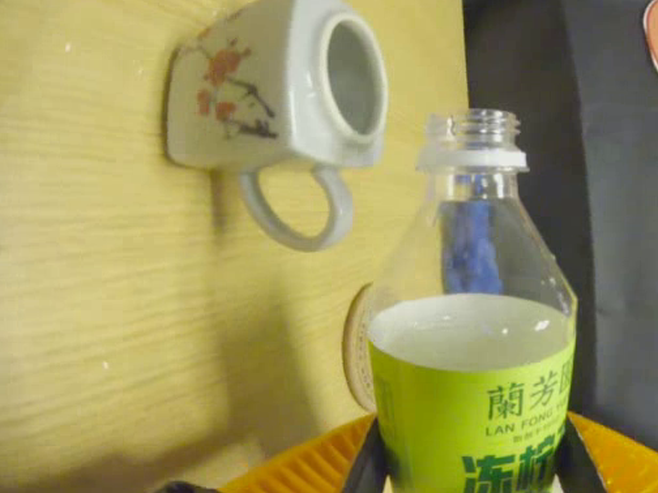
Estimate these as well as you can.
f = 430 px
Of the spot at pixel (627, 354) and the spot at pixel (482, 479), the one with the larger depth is the spot at pixel (627, 354).
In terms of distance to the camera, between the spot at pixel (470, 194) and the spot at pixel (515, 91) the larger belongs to the spot at pixel (515, 91).
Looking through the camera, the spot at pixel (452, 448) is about 96 millimetres away.
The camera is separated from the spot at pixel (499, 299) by 95 millimetres.
